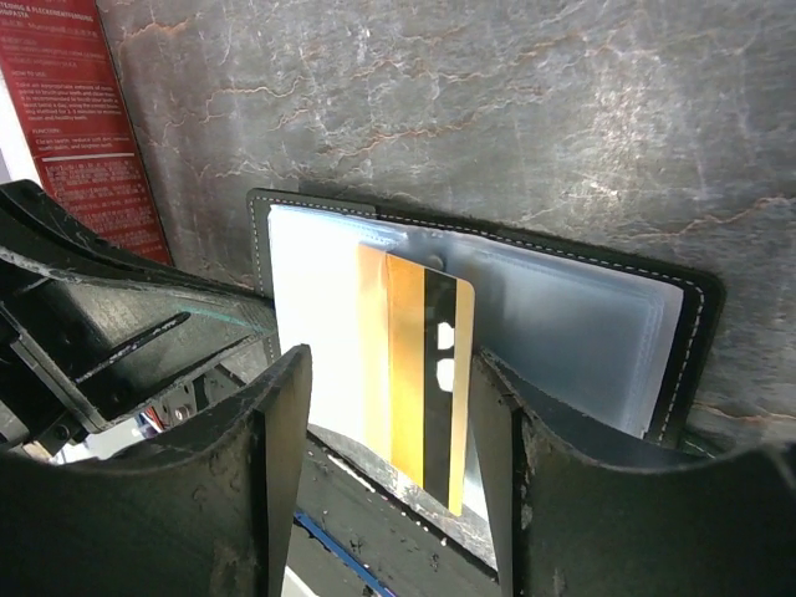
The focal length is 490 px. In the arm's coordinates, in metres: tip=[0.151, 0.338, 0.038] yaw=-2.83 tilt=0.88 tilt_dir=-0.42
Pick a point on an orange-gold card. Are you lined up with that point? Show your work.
Orange-gold card: pixel (417, 373)
Going straight down, the gripper lands at: (413, 345)
Error right in the picture ≈ 0.001 m
Error up in the picture ≈ -0.010 m
Picture right, in the arm's axes = (cos(yaw), sin(yaw)) = (cos(-2.83), sin(-2.83)) = (-0.952, -0.307)
Picture up, in the arm's axes = (-sin(yaw), cos(yaw)) = (0.307, -0.952)
Move = error right × picture right + error up × picture up = 0.001 × (-0.952, -0.307) + (-0.010) × (0.307, -0.952) = (-0.004, 0.009) m
Goal = tip + move = (0.151, 0.338) + (-0.004, 0.009) = (0.147, 0.347) m
Distance to move = √((-0.004)² + 0.009²) = 0.010 m
Lined up (within 0.02 m)? 0.010 < 0.02, so yes
